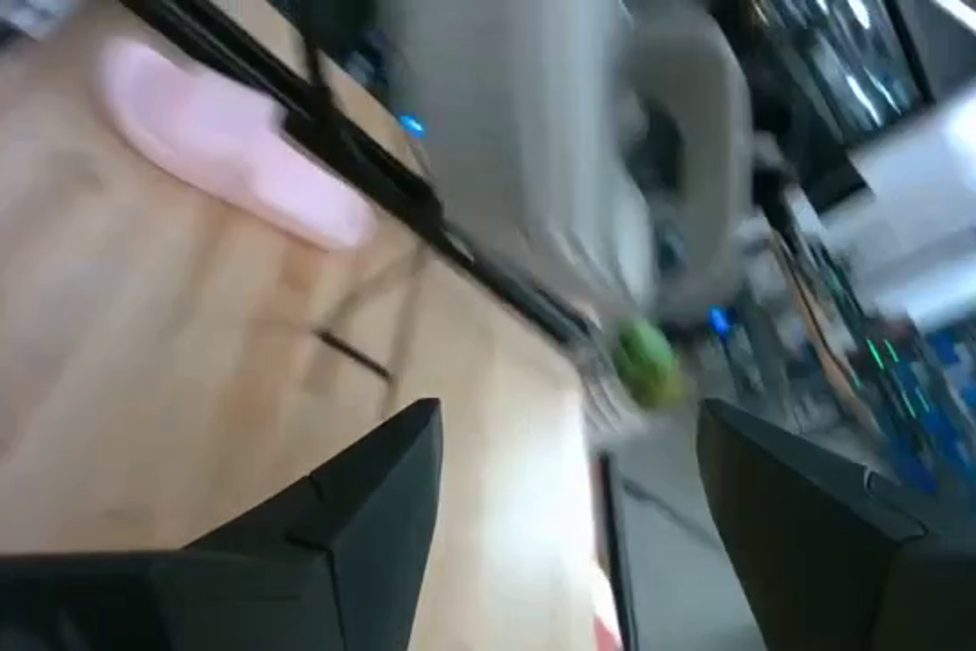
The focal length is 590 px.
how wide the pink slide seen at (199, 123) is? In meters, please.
0.099 meters
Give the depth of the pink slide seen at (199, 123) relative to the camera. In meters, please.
0.478 meters
